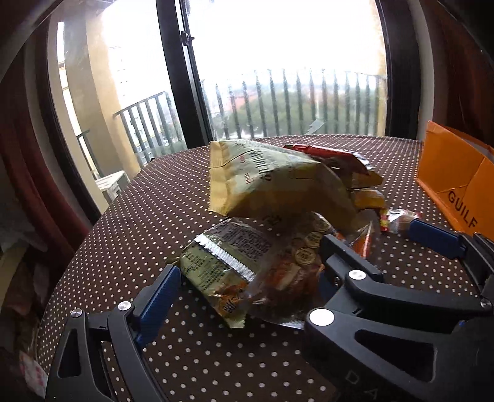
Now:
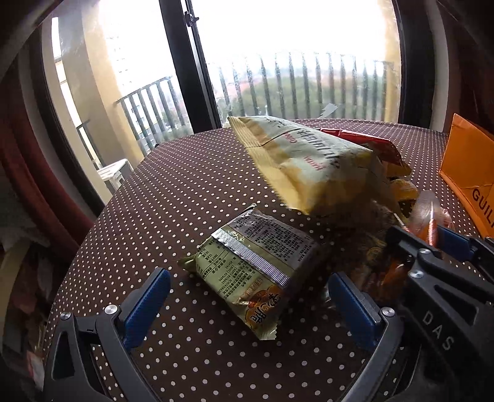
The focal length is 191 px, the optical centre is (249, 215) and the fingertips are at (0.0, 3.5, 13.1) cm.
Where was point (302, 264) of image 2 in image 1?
[268, 264]
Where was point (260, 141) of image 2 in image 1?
[223, 162]
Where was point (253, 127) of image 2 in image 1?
[224, 150]
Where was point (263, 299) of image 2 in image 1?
[234, 292]
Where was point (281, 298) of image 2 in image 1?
[249, 292]
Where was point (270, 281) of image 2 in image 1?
[241, 278]
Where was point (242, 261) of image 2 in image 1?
[218, 261]
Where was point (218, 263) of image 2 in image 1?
[198, 263]
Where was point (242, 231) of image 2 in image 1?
[220, 236]
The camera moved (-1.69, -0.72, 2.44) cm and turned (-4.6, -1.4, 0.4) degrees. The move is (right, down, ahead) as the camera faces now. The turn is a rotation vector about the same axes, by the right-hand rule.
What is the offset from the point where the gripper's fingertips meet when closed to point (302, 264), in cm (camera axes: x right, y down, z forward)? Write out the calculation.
In image 1: (268, 264)
Lens distortion: too large to triangulate
Depth by eye ≈ 12.8 cm
Right of the camera ≈ 3.7 cm
Down from the camera ≈ 3.4 cm
From the fingertips = (right, down, depth) - fingertips = (3.7, 3.4, 12.8) - (0.0, 3.5, 13.1) = (3.7, -0.1, -0.3) cm
Would the fingertips close on that exact spot? maybe
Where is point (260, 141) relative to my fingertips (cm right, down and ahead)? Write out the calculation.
In image 1: (223, 162)
Lens distortion: too large to triangulate
Depth by eye ≈ 14.6 cm
Right of the camera ≈ 0.9 cm
Down from the camera ≈ -6.0 cm
From the fingertips = (right, down, depth) - fingertips = (0.9, -6.0, 14.6) - (0.0, 3.5, 13.1) = (0.9, -9.5, 1.5) cm
Would the fingertips close on that exact spot? no
